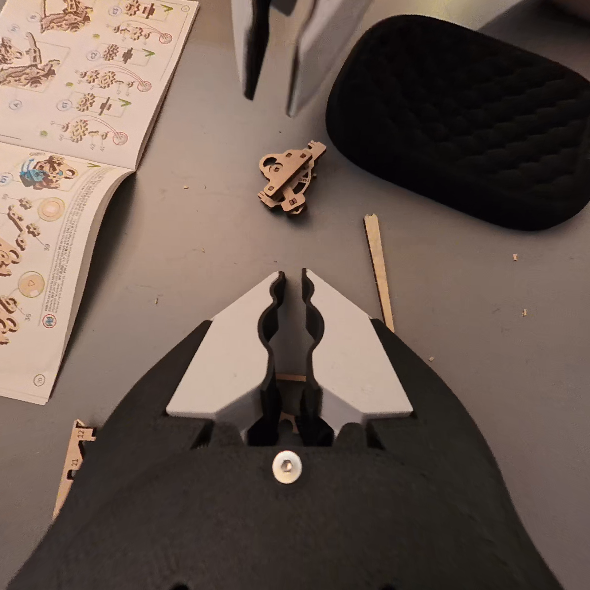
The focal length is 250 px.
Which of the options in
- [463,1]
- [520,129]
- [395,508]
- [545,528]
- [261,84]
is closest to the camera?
[395,508]

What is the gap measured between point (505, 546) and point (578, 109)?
0.255m

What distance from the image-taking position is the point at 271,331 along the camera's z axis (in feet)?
0.349

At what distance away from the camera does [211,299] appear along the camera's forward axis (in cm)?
15.3

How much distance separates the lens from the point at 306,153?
163mm

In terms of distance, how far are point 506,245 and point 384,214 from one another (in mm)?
83

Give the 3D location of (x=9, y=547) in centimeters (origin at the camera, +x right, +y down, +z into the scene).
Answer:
(-14.3, 12.7, 12.4)

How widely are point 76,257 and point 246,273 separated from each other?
0.315 feet

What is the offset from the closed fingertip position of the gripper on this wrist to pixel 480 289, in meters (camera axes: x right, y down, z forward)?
(0.119, 0.011, 0.006)

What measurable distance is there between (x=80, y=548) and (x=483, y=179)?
0.220m

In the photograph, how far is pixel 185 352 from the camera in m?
0.082

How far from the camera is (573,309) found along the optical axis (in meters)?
0.157

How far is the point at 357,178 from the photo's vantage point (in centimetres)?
17.2

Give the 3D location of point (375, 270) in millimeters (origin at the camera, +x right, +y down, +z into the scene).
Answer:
(51, -16, 156)

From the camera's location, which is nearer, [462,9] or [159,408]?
[159,408]

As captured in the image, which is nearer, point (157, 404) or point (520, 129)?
point (157, 404)

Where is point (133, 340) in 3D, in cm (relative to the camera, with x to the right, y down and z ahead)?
(-9.5, 2.7, 14.6)

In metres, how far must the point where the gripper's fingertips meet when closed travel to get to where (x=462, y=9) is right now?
0.266

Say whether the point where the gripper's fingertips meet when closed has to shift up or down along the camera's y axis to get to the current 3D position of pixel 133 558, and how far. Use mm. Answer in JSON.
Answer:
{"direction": "down", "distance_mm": 57}

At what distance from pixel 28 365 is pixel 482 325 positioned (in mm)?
268

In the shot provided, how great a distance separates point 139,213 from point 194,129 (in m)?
0.073

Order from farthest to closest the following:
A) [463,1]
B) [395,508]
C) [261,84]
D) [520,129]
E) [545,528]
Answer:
[463,1] > [261,84] > [520,129] > [545,528] > [395,508]

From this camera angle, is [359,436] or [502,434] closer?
[359,436]

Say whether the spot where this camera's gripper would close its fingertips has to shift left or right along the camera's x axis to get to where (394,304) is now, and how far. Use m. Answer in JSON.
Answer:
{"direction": "right", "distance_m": 0.063}

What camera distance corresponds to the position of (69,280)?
0.141 m

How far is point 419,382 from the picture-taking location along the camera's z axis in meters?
0.072

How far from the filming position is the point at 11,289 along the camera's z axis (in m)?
0.141
